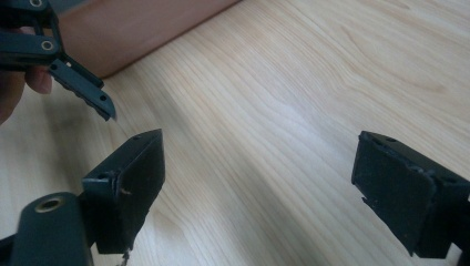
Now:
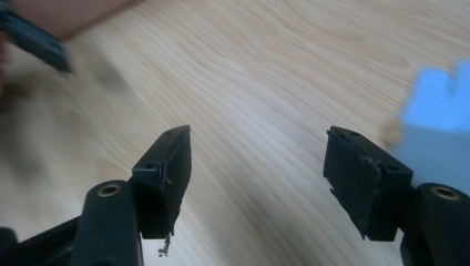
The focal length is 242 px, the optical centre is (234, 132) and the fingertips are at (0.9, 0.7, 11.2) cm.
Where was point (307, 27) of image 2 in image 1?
[376, 71]
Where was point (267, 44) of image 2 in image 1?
[330, 90]
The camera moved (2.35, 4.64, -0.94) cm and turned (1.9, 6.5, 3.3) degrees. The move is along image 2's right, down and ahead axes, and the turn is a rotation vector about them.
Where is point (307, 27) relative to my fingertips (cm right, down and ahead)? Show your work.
Match in image 1: (376, 71)
Lens distortion: small
Without the rotation = (376, 71) rotated by (-1.9, -6.5, -3.3) degrees = (337, 76)
Parallax in y = 76 - 27 = 49 px
Pixels from centre = 76 - 132 = -56 px
Depth = (focal length × move down - pixels from centre × move ahead) / parallax = (242 × 4.64 - (-56) × (-0.94)) / 49 = (1122.88 - 52.64) / 49 = 1070.24 / 49 = 21.8 cm
Right of the camera = (x - centre x) × depth / focal length = (307 - 234) × 21.8 / 242 = 6.6 cm
Down from the camera = (y - centre y) × depth / focal length = (27 - 132) × 21.8 / 242 = -9.5 cm
From the fingertips = (right, down, depth) - fingertips = (6.6, -9.5, 21.8) - (0.9, 0.7, 11.2) = (5.7, -10.2, 10.6) cm
Between the fingers? no
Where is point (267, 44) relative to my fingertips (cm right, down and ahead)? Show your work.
Match in image 1: (330, 90)
Lens distortion: small
Without the rotation = (330, 90) rotated by (-1.9, -6.5, -3.3) degrees = (297, 95)
Parallax in y = 95 - 44 = 51 px
Pixels from centre = 95 - 132 = -37 px
Depth = (focal length × move down - pixels from centre × move ahead) / parallax = (242 × 4.64 - (-37) × (-0.94)) / 51 = (1122.88 - 34.78) / 51 = 1088.1 / 51 = 21.3 cm
Right of the camera = (x - centre x) × depth / focal length = (267 - 234) × 21.3 / 242 = 2.9 cm
Down from the camera = (y - centre y) × depth / focal length = (44 - 132) × 21.3 / 242 = -7.7 cm
From the fingertips = (right, down, depth) - fingertips = (2.9, -7.7, 21.3) - (0.9, 0.7, 11.2) = (2.0, -8.4, 10.1) cm
Between the fingers? no
